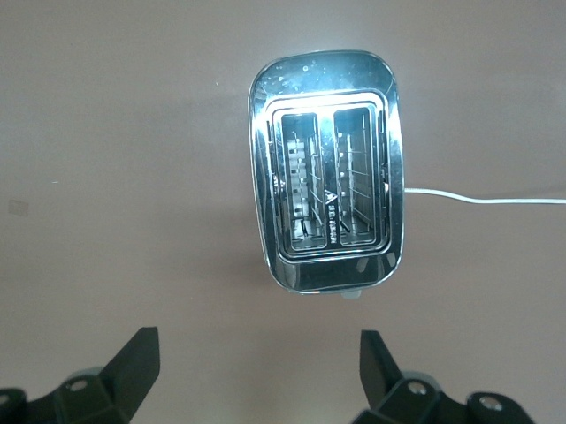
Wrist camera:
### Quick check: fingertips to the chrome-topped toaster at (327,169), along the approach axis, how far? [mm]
about 195 millimeters

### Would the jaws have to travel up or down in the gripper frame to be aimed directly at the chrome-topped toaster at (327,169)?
up

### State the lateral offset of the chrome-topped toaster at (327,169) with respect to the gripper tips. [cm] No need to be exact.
6 centimeters right

